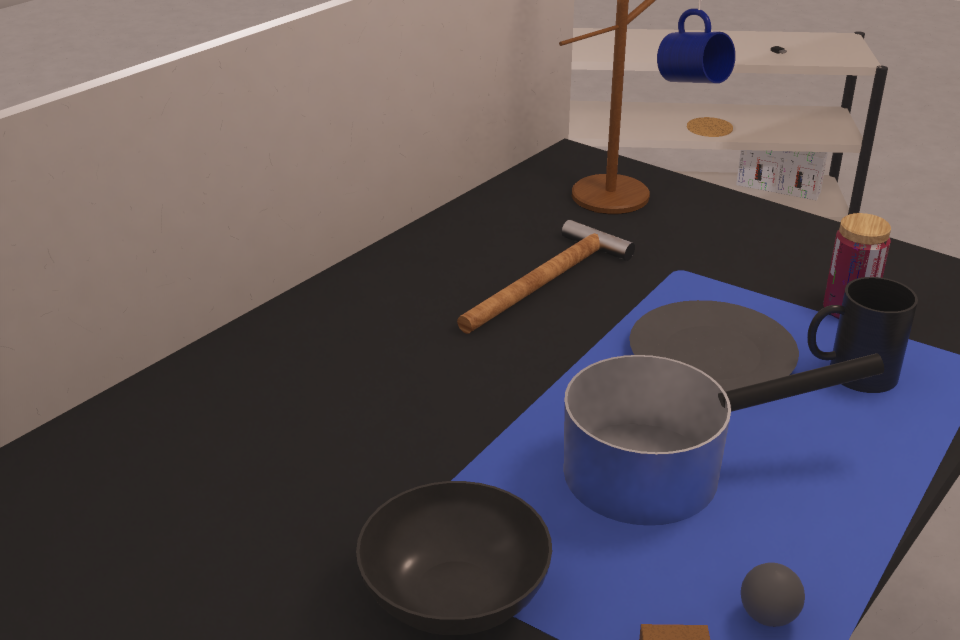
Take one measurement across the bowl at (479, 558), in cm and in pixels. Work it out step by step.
Actual size ≈ 17.8 cm
Opposite edges: (357, 558), (550, 558)
Size in the image = 550 − 357 = 193 px
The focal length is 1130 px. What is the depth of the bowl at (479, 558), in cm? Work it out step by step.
Depth = focal length × actual size / size in the image = 1130 × 17.8 / 193 = 104.2 cm
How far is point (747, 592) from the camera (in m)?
1.012
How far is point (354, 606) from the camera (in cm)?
105.3
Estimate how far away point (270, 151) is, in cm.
142.3
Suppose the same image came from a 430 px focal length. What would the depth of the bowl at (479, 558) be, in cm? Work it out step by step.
Depth = focal length × actual size / size in the image = 430 × 17.8 / 193 = 39.7 cm
